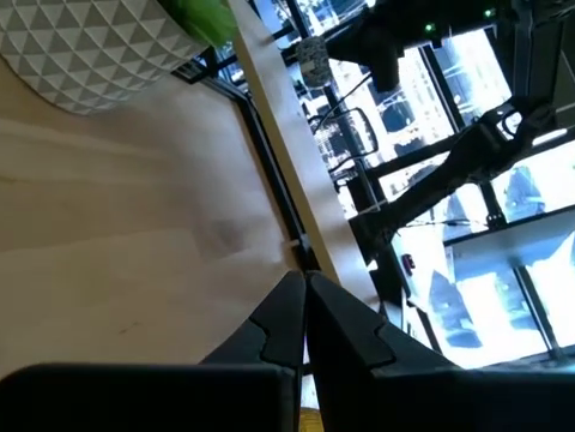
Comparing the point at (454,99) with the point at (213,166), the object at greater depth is the point at (454,99).
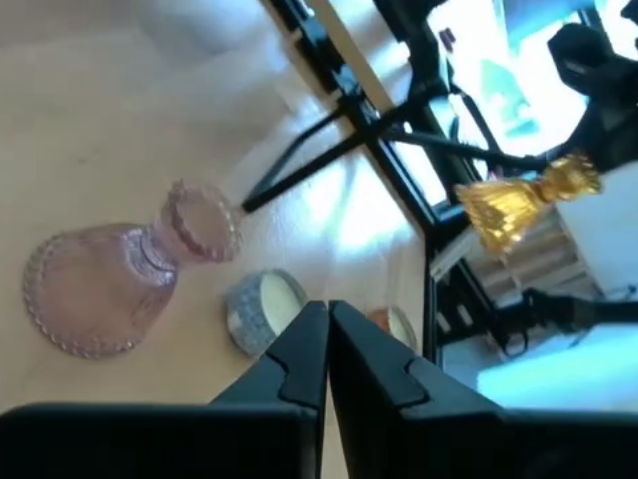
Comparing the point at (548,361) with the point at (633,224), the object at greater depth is the point at (548,361).
